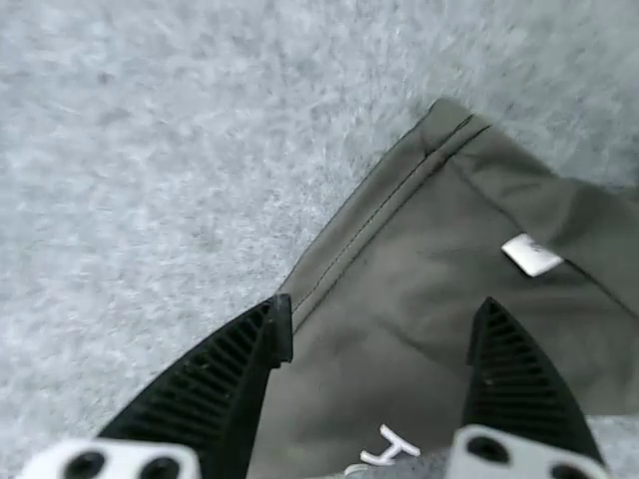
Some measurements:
Question: Given pixel (x=407, y=460) and pixel (x=555, y=83), return the one farther from the camera.
Answer: pixel (x=407, y=460)

Question: Given pixel (x=383, y=93) and pixel (x=424, y=424), return the one farther from the camera.
Answer: pixel (x=424, y=424)

Question: how far is pixel (x=324, y=124) from pixel (x=373, y=110) in real life
Give it in m.
Answer: 0.019

Question: Please report the distance between the lens and pixel (x=373, y=110). Give it in m.
Answer: 0.169

Question: Would pixel (x=324, y=124) be more than 0.12 metres from the camera in this shot?
Answer: Yes

